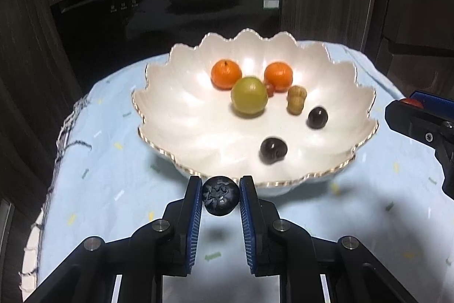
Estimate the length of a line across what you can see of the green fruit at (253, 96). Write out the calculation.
Real size ≈ 4.6 cm
Edge pixels: (230, 96), (267, 96)
Size in pixels = 267 - 230 = 37 px
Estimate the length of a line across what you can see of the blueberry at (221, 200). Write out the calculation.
Real size ≈ 2.2 cm
Edge pixels: (221, 176), (221, 216)
Size in pixels = 216 - 176 = 40 px
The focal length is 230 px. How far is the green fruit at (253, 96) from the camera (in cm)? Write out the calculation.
Distance = focal length × real size / size in pixels = 230 × 4.6 / 37 = 28.6 cm
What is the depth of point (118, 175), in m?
0.241
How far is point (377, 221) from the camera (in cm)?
17.5
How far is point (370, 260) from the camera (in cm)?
5.0
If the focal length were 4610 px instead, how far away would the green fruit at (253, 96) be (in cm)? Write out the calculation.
Distance = focal length × real size / size in pixels = 4610 × 4.6 / 37 = 573.1 cm
